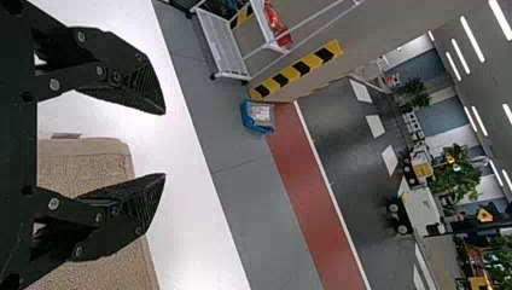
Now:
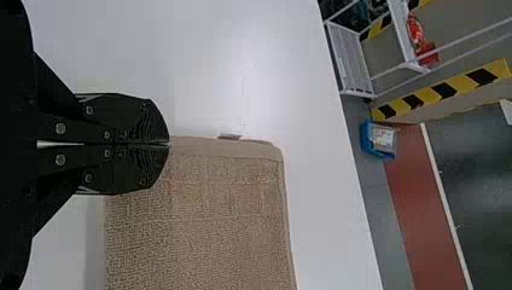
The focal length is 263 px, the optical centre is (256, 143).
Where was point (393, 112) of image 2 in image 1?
[267, 91]
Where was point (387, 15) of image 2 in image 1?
[249, 4]
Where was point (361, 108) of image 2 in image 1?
[240, 89]
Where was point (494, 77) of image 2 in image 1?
[332, 54]
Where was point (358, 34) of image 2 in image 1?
[228, 22]
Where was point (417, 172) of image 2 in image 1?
[295, 142]
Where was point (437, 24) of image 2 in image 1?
[289, 12]
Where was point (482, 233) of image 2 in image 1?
[349, 185]
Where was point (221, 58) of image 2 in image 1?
out of view
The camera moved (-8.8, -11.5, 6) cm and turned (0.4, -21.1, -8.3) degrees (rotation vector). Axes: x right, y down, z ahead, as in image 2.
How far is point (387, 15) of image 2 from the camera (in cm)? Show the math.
Match in image 1: (249, 4)
Lens distortion: small
Corrected for the turn = (249, 4) rotated by (-0.4, 21.1, 8.3) degrees = (371, 4)
Disparity in x = 371 - 387 = -16 px
Pixels from centre = 371 - 256 = 115 px
Depth = (focal length * move right - pixels from centre * move ahead) / disparity = (263 * (-8.8) - 115 * 6) / (-16) = (-2314.4 - 690) / (-16) = -3004.4 / (-16) = 187.8 cm
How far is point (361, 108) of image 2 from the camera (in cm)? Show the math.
Match in image 1: (240, 89)
Lens distortion: small
Corrected for the turn = (240, 89) rotated by (-0.4, 21.1, 8.3) degrees = (348, 94)
Disparity in y = 94 - 108 = -14 px
Pixels from centre = 94 - 143 = -49 px
Depth = (focal length * move down - pixels from centre * move ahead) / disparity = (263 * (-11.5) - (-49) * 6) / (-14) = (-3024.5 - (-294)) / (-14) = -2730.5 / (-14) = 195.0 cm
